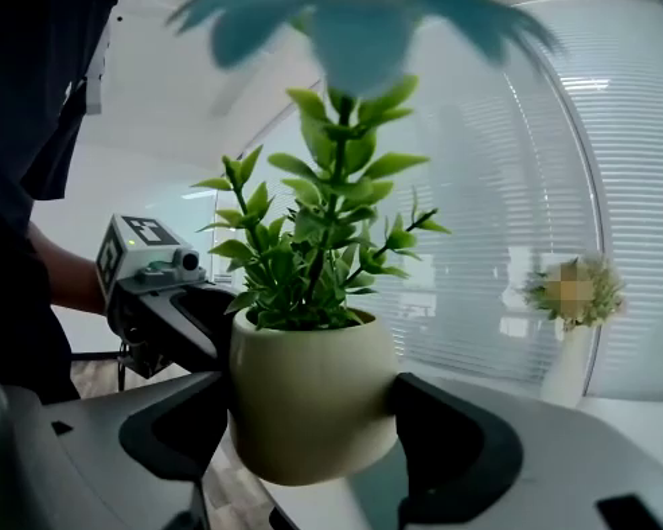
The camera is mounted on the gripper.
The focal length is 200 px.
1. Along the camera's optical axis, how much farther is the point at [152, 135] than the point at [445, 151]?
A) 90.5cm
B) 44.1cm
A
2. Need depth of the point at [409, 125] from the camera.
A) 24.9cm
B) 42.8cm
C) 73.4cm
C
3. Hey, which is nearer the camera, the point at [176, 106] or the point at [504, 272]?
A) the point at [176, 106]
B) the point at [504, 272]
B
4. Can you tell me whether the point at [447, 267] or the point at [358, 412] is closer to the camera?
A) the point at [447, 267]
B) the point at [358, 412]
B
